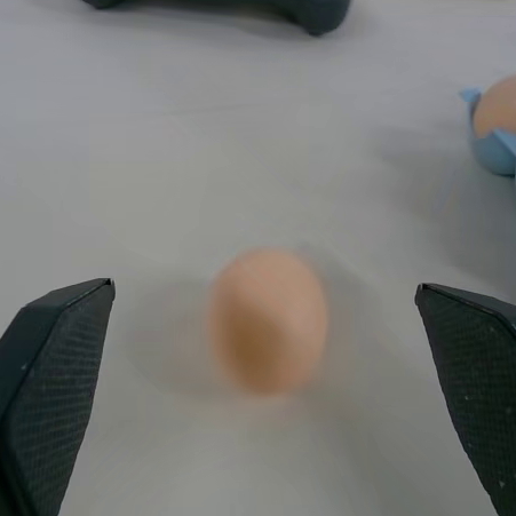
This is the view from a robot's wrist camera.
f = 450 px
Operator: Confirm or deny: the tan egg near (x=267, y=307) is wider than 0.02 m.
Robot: Yes
